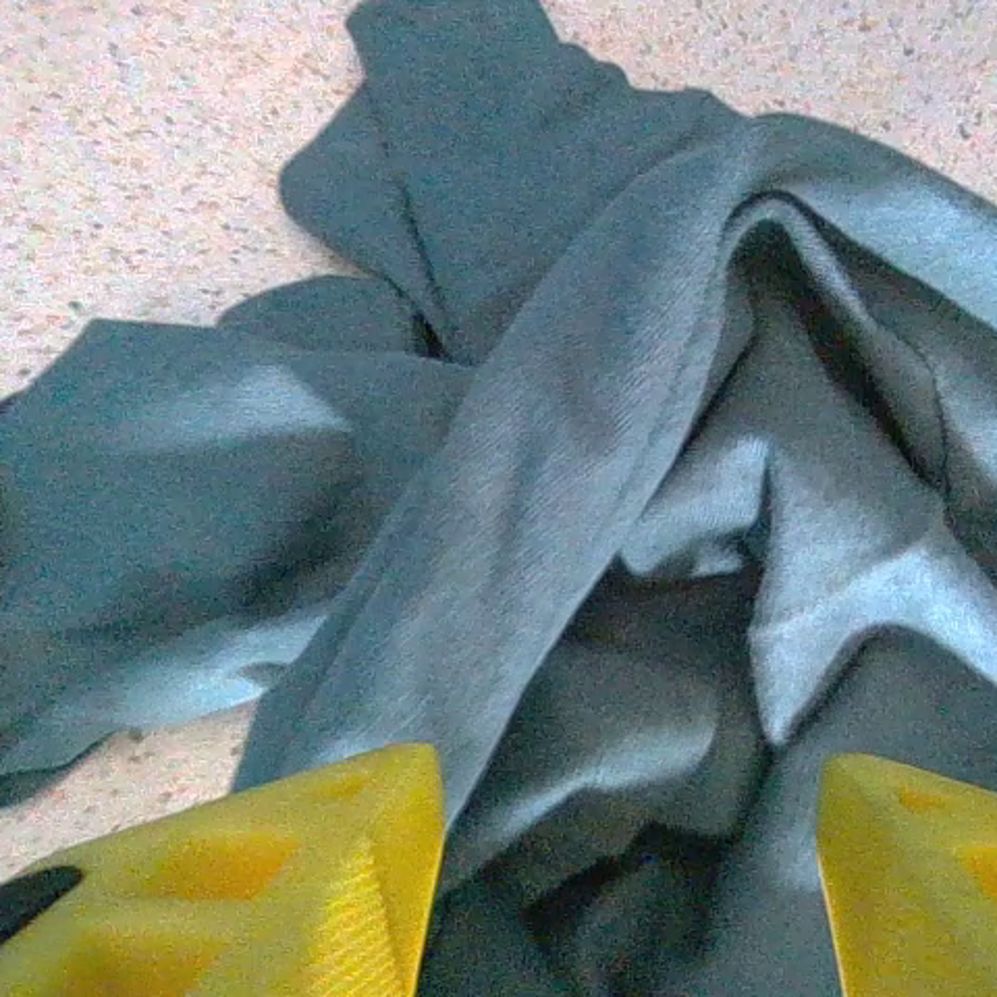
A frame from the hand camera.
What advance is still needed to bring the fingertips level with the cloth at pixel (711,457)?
approximately 42 millimetres

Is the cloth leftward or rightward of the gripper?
right

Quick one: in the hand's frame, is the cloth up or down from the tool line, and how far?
24 millimetres up

